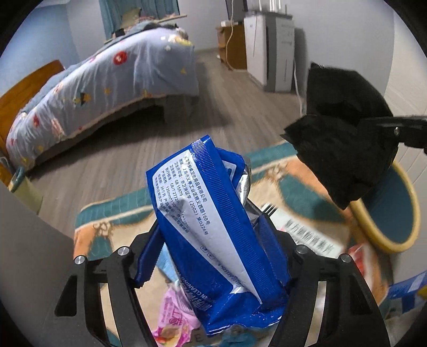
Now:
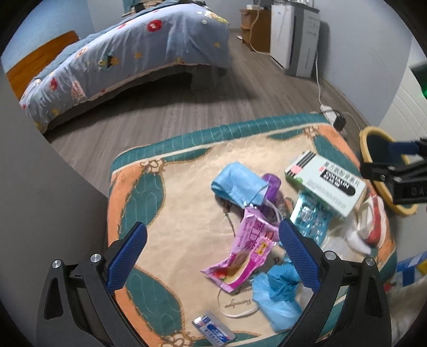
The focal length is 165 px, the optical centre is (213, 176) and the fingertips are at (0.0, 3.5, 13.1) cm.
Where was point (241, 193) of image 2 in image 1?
[173, 270]
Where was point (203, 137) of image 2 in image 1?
[146, 197]
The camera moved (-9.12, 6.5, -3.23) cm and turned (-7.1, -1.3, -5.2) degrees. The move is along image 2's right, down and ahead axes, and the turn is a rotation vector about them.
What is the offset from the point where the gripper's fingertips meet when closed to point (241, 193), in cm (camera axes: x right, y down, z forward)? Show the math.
Same point in image 1: (173, 270)
Lens distortion: too large to triangulate
Depth by eye ~ 21.8 cm
Right of the camera ~ 3.7 cm
Down from the camera ~ 2.4 cm
From the fingertips = (right, down, depth) - fingertips = (3.7, 2.4, 21.8) - (0.0, 3.5, 13.1) = (3.7, -1.1, 8.7) cm
Would closing now pinch that exact spot? no
